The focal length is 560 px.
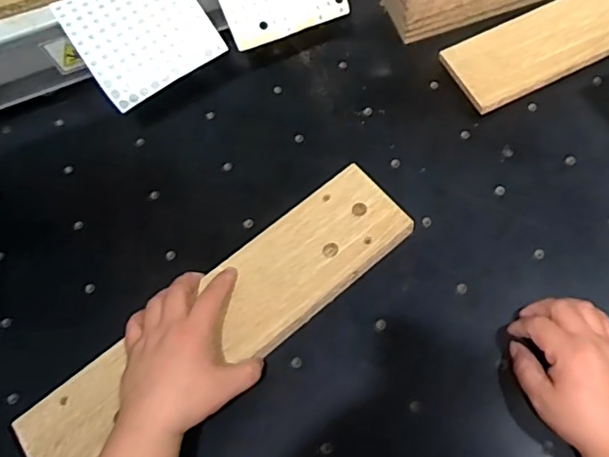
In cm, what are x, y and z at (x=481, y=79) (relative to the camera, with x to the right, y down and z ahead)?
(19.2, -16.1, 57.7)

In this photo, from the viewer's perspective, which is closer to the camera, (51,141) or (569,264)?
(569,264)

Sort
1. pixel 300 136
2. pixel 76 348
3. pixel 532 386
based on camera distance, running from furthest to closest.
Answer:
pixel 300 136 → pixel 76 348 → pixel 532 386

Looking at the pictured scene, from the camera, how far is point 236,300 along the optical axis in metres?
0.518

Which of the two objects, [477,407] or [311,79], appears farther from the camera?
[311,79]

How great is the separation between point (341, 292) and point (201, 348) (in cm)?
13.2

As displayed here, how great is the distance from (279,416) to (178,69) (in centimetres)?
35.6

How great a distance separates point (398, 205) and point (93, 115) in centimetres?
36.7

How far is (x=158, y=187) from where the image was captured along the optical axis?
0.614 m

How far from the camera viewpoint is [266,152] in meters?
0.614

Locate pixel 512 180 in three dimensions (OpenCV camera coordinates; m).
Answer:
(0.211, -0.048, 0.547)

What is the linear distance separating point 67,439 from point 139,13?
403 millimetres

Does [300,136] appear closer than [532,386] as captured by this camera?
No

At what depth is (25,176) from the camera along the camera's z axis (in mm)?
633

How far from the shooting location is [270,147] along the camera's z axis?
614 mm

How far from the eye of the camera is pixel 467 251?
52.2 centimetres

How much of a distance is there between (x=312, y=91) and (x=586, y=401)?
41.8 cm

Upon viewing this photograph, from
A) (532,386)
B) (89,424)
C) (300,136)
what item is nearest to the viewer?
(532,386)

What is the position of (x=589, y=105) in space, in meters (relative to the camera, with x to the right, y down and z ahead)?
(0.309, -0.133, 0.567)

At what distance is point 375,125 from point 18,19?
38.3cm

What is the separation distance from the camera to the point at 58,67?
62.5cm

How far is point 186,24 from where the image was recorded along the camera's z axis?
596 millimetres

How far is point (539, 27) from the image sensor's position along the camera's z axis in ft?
1.946
